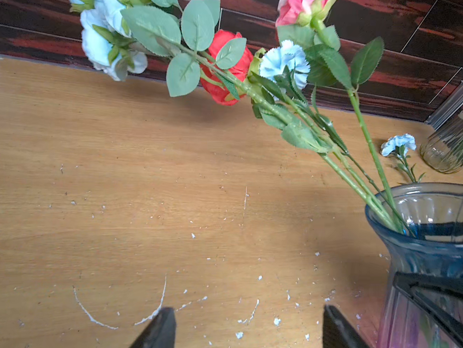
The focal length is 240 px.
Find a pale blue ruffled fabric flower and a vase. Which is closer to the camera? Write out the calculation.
Pale blue ruffled fabric flower: at (288, 55), depth: about 27.7 cm
Vase: at (461, 137), depth: about 54.5 cm
Depths: 27.7 < 54.5
Answer: pale blue ruffled fabric flower
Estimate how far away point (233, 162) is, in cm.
43.2
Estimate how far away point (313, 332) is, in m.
0.293
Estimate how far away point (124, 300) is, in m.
0.264
